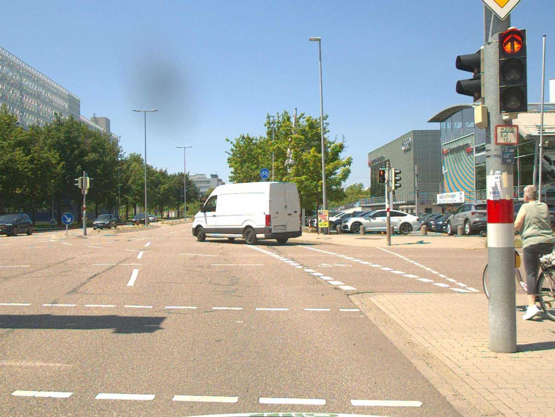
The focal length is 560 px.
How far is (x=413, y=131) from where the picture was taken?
76148 mm

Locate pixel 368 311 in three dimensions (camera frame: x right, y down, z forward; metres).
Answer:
(1.36, 1.46, 8.40)

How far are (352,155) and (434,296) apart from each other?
23.8 metres

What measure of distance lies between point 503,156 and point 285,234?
33.3 metres

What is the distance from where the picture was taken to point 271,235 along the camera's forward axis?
22.7 metres

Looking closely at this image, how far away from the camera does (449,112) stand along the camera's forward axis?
61.7m

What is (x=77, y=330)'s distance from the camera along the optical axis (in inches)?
267

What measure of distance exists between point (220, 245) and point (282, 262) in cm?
804

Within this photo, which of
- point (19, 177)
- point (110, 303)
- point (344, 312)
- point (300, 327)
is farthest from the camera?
point (19, 177)

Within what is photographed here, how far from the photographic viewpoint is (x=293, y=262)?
15.4 m

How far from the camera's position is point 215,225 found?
25.3 m

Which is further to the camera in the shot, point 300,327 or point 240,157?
point 240,157

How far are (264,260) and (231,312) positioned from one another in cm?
778

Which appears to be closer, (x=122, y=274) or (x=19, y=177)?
(x=122, y=274)

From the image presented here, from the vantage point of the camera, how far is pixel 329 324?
7.42m

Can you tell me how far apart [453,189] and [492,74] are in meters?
57.5

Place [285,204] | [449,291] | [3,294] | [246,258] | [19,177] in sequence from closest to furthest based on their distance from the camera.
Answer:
[3,294] → [449,291] → [246,258] → [285,204] → [19,177]

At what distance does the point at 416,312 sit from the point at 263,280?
4.16m

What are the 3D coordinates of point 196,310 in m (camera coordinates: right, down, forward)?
(-1.19, 1.42, 8.19)

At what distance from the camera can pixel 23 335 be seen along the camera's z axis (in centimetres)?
647

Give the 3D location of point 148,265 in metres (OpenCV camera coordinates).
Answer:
(-3.34, 1.41, 14.43)

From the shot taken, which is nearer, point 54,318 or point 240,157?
point 54,318

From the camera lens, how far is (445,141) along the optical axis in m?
63.2
